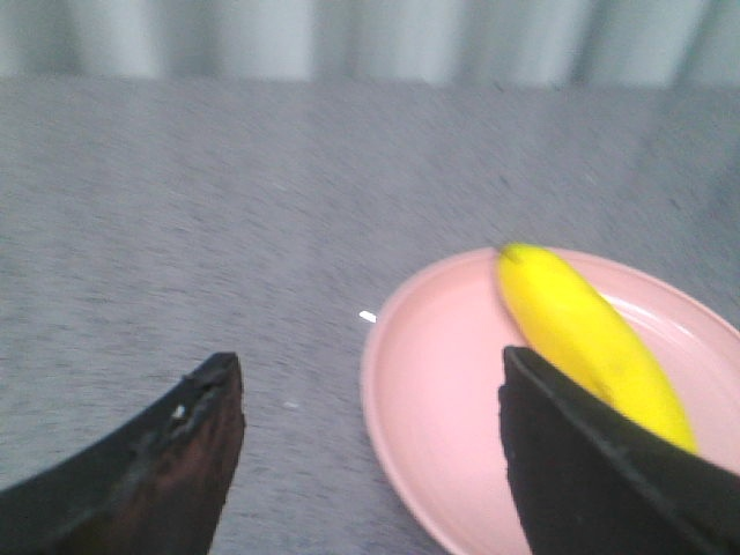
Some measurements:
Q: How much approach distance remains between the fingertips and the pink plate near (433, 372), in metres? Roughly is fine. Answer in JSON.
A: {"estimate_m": 0.15}
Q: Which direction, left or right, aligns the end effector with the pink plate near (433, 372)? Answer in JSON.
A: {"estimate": "right"}
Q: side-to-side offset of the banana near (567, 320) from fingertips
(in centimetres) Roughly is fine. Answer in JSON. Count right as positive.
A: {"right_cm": 10}
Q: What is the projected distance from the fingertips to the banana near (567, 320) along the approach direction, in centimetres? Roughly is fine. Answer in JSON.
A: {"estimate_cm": 15}
